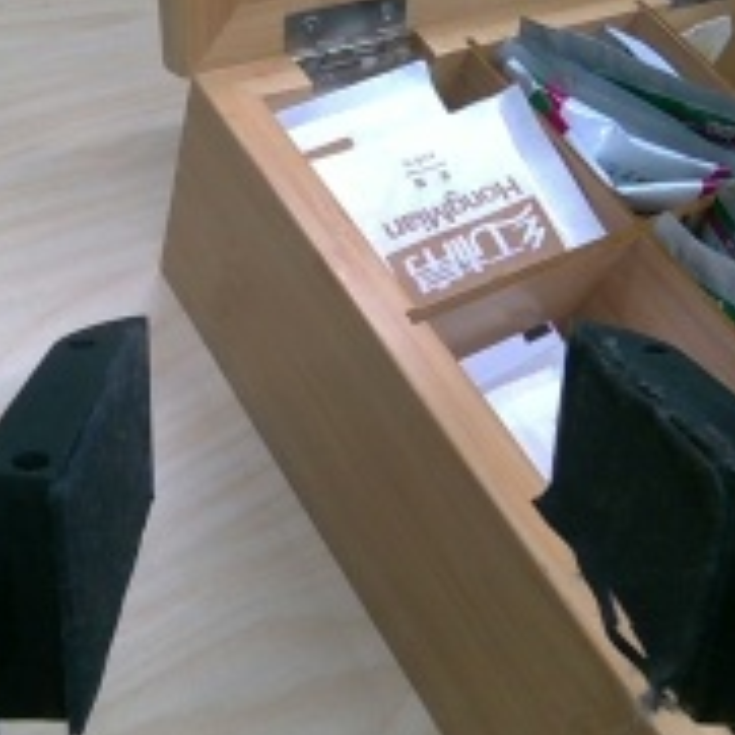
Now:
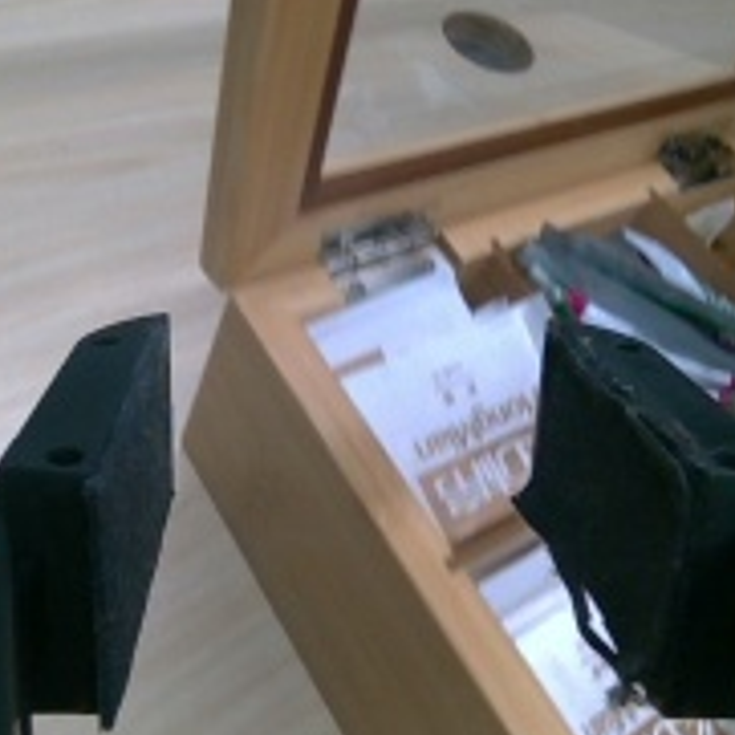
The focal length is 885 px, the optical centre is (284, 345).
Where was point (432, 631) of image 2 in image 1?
[394, 382]
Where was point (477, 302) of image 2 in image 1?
[453, 101]
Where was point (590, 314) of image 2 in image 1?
[570, 110]
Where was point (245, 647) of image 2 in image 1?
[223, 456]
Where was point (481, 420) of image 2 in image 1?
[453, 204]
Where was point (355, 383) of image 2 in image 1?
[325, 166]
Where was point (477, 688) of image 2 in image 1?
[438, 429]
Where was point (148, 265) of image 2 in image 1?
[129, 109]
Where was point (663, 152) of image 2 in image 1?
out of view
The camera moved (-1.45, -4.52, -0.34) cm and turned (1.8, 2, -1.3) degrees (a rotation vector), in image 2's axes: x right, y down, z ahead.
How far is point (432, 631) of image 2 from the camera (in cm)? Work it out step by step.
Match in image 1: (394, 382)
Lens distortion: small
Corrected for the turn = (394, 382) rotated by (-1.8, -2, 1.3) degrees = (362, 412)
Parallax in y = 412 - 631 = -219 px
Pixels from centre = 412 - 345 = 67 px
Depth = (focal length · move down - pixels from centre · move ahead) / parallax = (885 · (-4.52) - 67 · (-0.34)) / (-219) = (-4000.2 - (-22.78)) / (-219) = -3977.42 / (-219) = 18.2 cm
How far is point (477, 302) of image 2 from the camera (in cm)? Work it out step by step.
Match in image 1: (453, 101)
Lens distortion: small
Corrected for the turn = (453, 101) rotated by (-1.8, -2, 1.3) degrees = (425, 136)
Parallax in y = 136 - 302 = -166 px
Pixels from centre = 136 - 345 = -209 px
Depth = (focal length · move down - pixels from centre · move ahead) / parallax = (885 · (-4.52) - (-209) · (-0.34)) / (-166) = (-4000.2 - 71.06) / (-166) = -4071.26 / (-166) = 24.5 cm
